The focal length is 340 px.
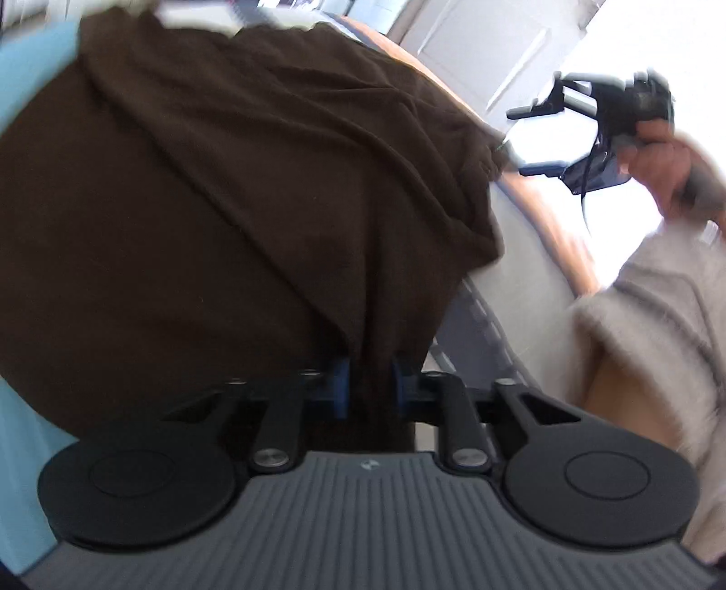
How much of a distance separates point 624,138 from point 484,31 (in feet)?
4.662

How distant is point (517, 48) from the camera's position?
1.105 metres

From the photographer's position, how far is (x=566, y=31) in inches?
36.12

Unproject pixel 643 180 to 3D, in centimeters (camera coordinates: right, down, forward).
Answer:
(25.8, -9.8, 23.0)

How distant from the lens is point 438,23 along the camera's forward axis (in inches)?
51.11

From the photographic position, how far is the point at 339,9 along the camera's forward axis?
76.07 inches

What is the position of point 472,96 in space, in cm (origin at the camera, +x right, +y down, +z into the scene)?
(47.9, -88.1, 135.8)

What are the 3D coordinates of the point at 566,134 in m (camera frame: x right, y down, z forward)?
(0.834, -0.640, 1.159)

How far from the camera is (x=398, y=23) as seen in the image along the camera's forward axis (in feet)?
4.774

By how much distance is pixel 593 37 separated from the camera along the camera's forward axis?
2.804ft

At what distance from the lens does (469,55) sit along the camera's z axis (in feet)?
4.166

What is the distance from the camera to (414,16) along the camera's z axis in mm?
1371

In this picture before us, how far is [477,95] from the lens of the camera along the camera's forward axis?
1.338 meters
